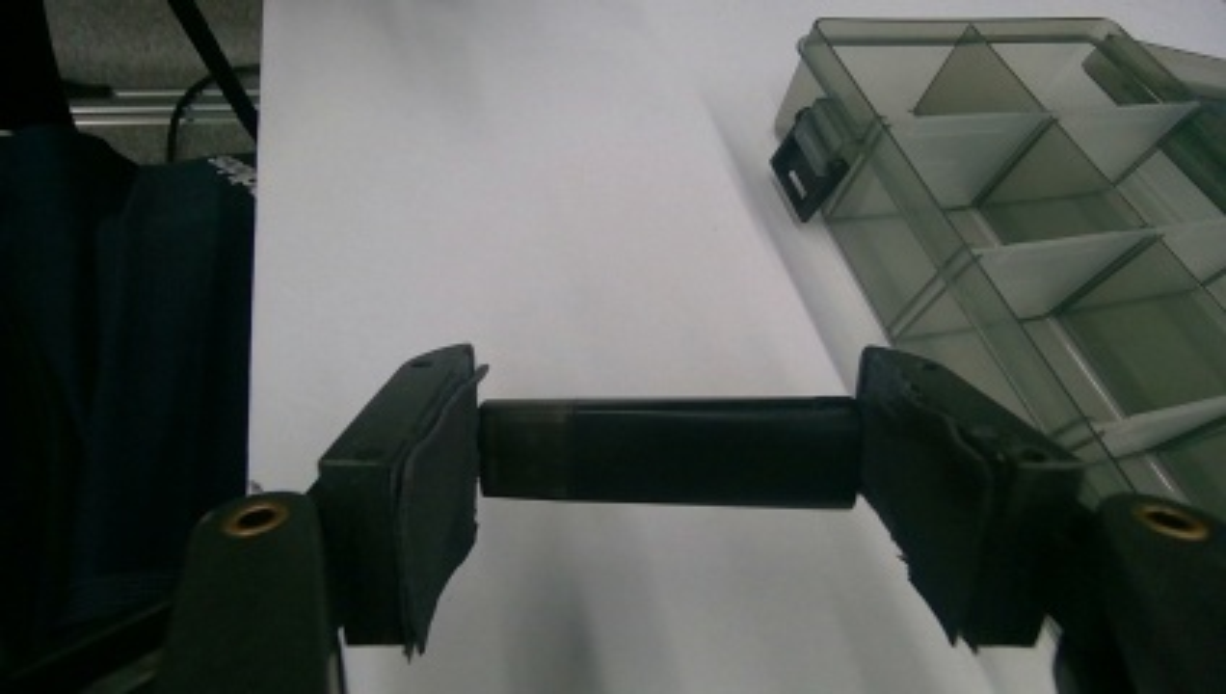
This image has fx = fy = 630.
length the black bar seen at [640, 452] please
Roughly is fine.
About 0.05 metres.
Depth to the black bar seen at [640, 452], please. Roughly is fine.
About 0.09 metres.
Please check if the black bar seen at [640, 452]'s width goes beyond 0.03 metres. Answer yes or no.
No.
